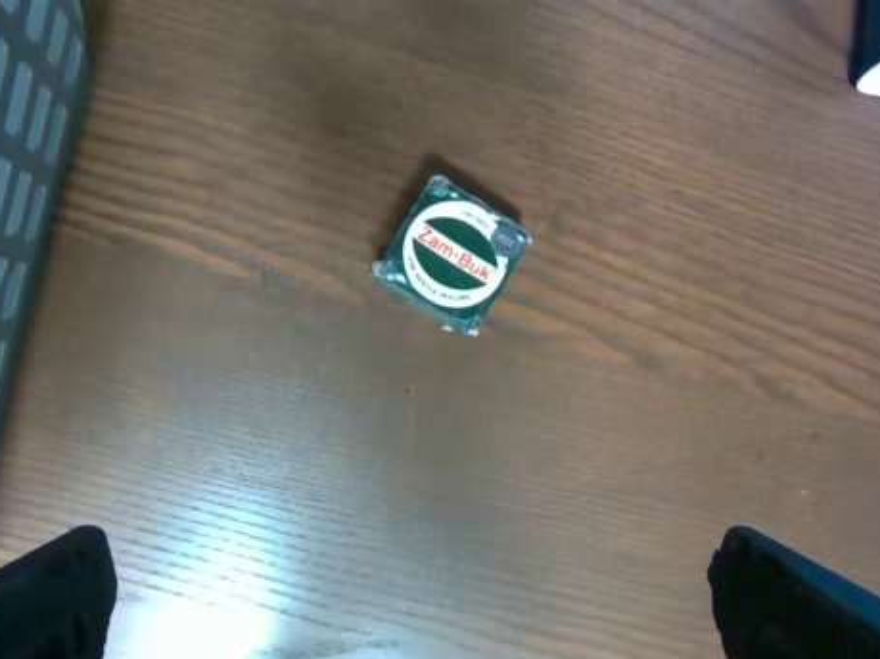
In camera coordinates, the small square green-ringed packet has a depth of 12.8 in.
The width of the small square green-ringed packet is 2.4 in.
